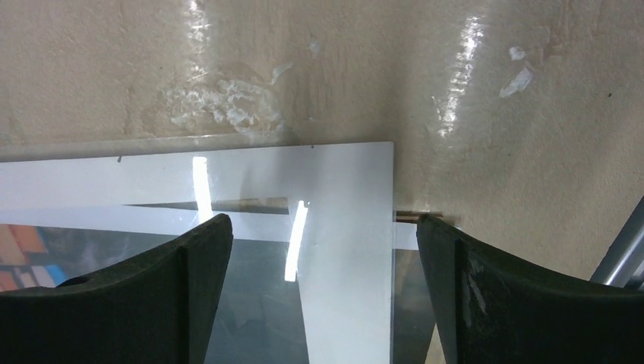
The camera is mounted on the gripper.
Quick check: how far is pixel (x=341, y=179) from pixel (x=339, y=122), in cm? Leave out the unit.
2.7
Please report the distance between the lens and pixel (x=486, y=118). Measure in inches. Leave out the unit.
5.6
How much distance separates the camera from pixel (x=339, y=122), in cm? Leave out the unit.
14.5
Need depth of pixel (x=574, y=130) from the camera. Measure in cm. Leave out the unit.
14.3
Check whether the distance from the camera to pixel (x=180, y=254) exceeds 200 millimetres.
No
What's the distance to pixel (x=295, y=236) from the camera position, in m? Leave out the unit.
0.169
